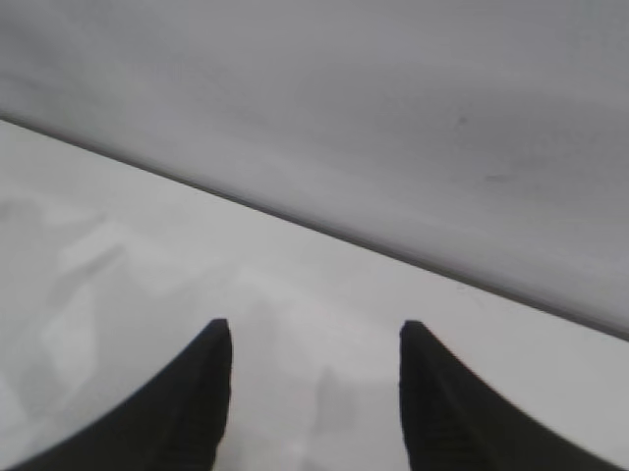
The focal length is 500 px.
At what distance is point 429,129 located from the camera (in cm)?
28.4

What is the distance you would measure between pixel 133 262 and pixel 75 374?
81 mm

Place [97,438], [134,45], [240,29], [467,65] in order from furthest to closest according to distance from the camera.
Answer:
1. [134,45]
2. [240,29]
3. [467,65]
4. [97,438]

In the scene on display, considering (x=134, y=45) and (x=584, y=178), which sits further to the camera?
(x=134, y=45)

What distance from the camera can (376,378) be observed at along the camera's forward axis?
27.1 cm

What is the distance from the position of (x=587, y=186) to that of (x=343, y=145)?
5.63 inches

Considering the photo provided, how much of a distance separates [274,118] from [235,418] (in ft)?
0.63

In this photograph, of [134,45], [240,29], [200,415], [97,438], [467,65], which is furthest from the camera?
[134,45]

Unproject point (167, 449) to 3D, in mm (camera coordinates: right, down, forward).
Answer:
(-22, 33, 74)

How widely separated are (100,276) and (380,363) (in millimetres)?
184

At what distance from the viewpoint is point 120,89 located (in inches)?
16.05

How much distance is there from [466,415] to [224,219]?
300mm

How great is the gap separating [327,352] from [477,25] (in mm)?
183

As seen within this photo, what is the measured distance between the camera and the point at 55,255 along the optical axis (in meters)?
0.34

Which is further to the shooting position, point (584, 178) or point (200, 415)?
point (584, 178)

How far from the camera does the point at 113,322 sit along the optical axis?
0.30m

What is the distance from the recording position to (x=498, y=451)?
0.230 feet

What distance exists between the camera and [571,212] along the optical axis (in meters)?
0.28

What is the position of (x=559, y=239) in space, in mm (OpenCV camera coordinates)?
(144, 9, 302)

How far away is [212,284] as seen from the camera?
321mm

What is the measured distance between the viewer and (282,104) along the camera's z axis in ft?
1.08

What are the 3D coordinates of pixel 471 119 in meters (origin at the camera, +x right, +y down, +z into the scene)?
(0.081, -0.056, 0.266)

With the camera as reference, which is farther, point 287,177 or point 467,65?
point 287,177
